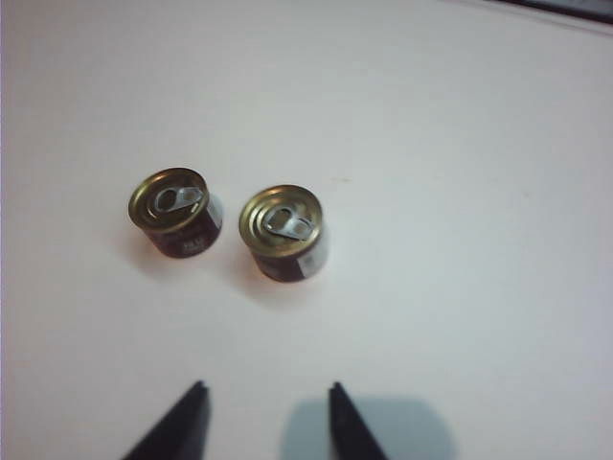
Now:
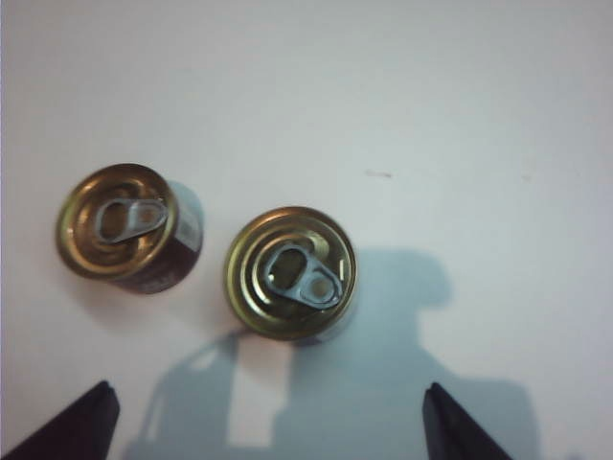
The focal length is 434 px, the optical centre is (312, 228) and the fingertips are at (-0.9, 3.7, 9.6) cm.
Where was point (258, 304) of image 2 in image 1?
[260, 238]
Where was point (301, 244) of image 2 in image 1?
[289, 206]
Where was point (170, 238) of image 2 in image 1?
[203, 209]
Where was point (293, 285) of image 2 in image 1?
[283, 227]
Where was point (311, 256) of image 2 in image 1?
[295, 212]
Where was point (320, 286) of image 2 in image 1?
[299, 227]
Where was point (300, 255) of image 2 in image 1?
[288, 212]
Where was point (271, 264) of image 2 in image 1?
[270, 216]
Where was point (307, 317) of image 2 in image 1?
[291, 245]
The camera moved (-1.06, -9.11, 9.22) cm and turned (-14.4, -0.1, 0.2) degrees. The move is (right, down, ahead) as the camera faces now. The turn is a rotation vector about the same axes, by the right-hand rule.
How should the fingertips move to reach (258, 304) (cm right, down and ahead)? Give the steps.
Match in image 1: (260, 238)
Lens distortion: small
Corrected for the turn = (260, 238) rotated by (14.4, 0.1, -0.2) degrees = (259, 127)
Shift in y = 127 - 304 = -177 px
Pixels from centre = 127 - 228 = -101 px
Depth = (focal length × move down - pixels from centre × move ahead) / shift = (434 × (-9.11) - (-101) × 9.22) / (-177) = (-3953.74 - (-931.22)) / (-177) = -3022.52 / (-177) = 17.1 cm
Right of the camera = (x - centre x) × depth / focal length = (258 - 312) × 17.1 / 434 = -2.1 cm
Down from the camera = (y - centre y) × depth / focal length = (304 - 228) × 17.1 / 434 = 3.0 cm
Offset = (right, down, depth) - fingertips = (-2.1, 3.0, 17.1) - (-0.9, 3.7, 9.6) = (-1.2, -0.7, 7.5) cm
Would the fingertips close on that exact spot? no
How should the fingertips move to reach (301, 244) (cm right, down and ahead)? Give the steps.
Match in image 1: (289, 206)
Lens distortion: small
Corrected for the turn = (289, 206) rotated by (14.4, 0.1, -0.2) degrees = (288, 93)
Shift in y = 93 - 244 = -151 px
Pixels from centre = 93 - 228 = -135 px
Depth = (focal length × move down - pixels from centre × move ahead) / shift = (434 × (-9.11) - (-135) × 9.22) / (-151) = (-3953.74 - (-1244.7)) / (-151) = -2709.04 / (-151) = 17.9 cm
Right of the camera = (x - centre x) × depth / focal length = (301 - 312) × 17.9 / 434 = -0.5 cm
Down from the camera = (y - centre y) × depth / focal length = (244 - 228) × 17.9 / 434 = 0.7 cm
Offset = (right, down, depth) - fingertips = (-0.5, 0.7, 17.9) - (-0.9, 3.7, 9.6) = (0.4, -3.0, 8.3) cm
Would the fingertips close on that exact spot? no
